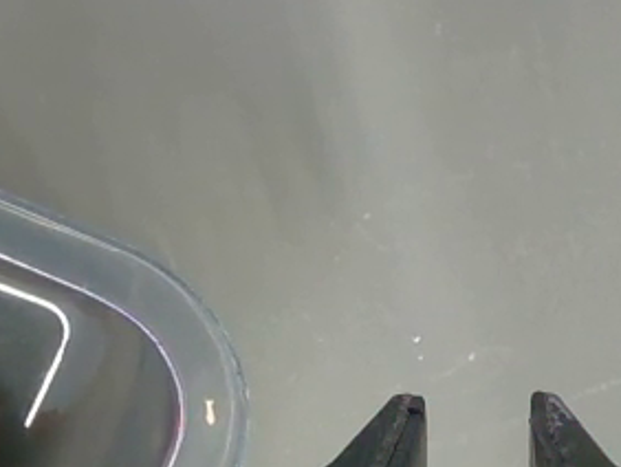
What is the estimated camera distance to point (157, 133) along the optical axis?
26.3 cm

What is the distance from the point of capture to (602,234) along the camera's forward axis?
28.8 cm

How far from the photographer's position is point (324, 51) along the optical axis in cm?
26.5

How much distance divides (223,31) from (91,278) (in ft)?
0.34

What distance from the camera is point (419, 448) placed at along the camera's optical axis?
0.389 ft

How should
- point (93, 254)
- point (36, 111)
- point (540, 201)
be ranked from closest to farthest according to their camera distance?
point (93, 254) < point (36, 111) < point (540, 201)

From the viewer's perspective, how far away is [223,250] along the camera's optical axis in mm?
272

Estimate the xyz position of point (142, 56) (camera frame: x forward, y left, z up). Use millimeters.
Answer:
(259, 46, 49)

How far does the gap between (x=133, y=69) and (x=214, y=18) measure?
27mm

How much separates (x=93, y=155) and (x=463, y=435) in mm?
151

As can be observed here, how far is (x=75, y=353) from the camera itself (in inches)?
10.70

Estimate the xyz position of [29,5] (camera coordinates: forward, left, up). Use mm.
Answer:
(253, 74, 61)

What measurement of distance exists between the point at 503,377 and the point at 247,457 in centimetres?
9.1

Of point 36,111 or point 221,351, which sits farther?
point 36,111

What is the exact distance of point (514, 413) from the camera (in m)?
0.30

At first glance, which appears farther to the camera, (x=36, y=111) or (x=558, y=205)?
(x=558, y=205)

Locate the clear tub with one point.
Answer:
[175, 349]

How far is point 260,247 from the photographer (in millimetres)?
274
